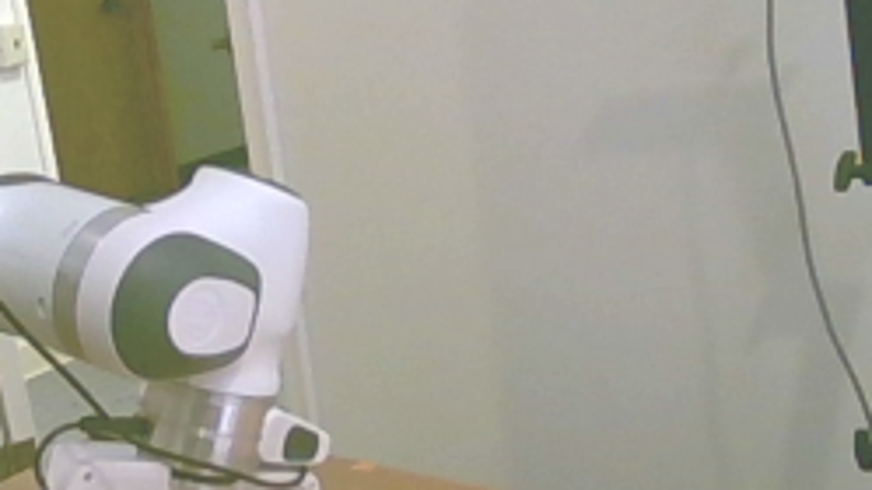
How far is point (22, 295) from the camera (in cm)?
78.0
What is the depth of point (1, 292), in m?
0.792
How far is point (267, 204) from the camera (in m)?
0.821
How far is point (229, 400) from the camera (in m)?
0.829
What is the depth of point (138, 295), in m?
0.739
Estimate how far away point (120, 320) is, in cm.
73.9
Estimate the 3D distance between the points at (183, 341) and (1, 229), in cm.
13.0
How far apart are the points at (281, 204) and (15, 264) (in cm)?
15.8
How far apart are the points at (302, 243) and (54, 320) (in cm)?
16.1
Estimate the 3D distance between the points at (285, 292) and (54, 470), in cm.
17.1
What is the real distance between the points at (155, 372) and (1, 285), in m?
0.107
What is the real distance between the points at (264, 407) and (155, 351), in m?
0.117
